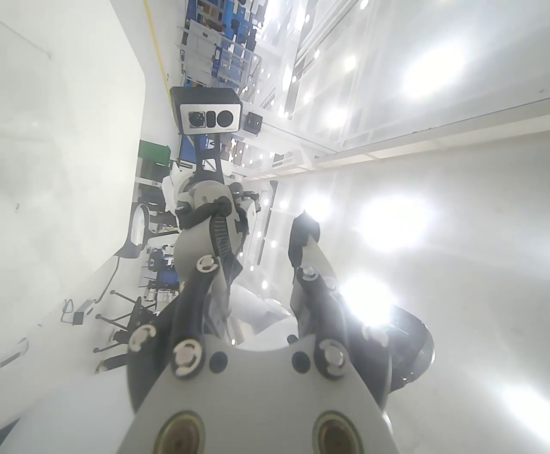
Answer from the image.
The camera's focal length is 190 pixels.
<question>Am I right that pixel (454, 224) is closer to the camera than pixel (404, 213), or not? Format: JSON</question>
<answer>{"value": true}</answer>
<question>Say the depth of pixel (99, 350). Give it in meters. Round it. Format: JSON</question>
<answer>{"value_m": 2.2}</answer>
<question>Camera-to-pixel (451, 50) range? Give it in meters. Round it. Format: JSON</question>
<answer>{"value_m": 2.1}</answer>
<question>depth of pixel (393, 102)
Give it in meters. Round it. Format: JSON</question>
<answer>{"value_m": 2.9}</answer>
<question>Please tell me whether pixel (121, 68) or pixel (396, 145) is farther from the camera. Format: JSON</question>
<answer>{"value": "pixel (396, 145)"}</answer>
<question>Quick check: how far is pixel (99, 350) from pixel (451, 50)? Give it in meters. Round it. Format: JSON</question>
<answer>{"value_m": 5.2}</answer>
